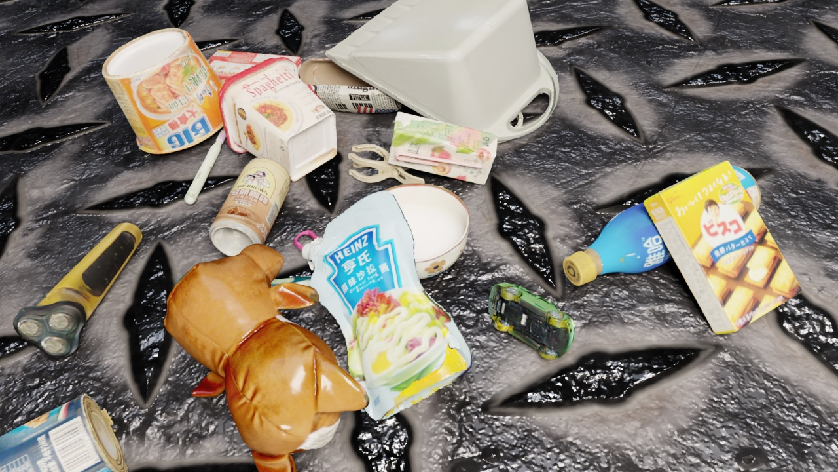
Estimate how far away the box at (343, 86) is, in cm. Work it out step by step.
Edges: (307, 60), (393, 112)
True size ≈ 13.9 cm
Size in the image = √((393 − 307)² + (112 − 60)²) = 100 px
Focal length ≈ 600 px
Distance from the camera = focal length × true size ÷ size in the image = 600 × 13.9 ÷ 100 = 83.4 cm
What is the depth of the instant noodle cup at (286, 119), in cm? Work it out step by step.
Edges: (244, 70), (307, 173)
True size ≈ 15.4 cm
Size in the image = √((307 − 244)² + (173 − 70)²) = 121 px
Distance from the camera = focal length × true size ÷ size in the image = 600 × 15.4 ÷ 121 = 76.4 cm
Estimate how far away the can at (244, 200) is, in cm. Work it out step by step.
Edges: (278, 163), (226, 255)
True size ≈ 12.0 cm
Size in the image = √((278 − 226)² + (255 − 163)²) = 106 px
Distance from the camera = focal length × true size ÷ size in the image = 600 × 12.0 ÷ 106 = 67.9 cm
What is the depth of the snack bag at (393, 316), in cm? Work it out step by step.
Edges: (366, 196), (447, 385)
True size ≈ 18.5 cm
Size in the image = √((447 − 366)² + (385 − 196)²) = 206 px
Distance from the camera = focal length × true size ÷ size in the image = 600 × 18.5 ÷ 206 = 53.9 cm
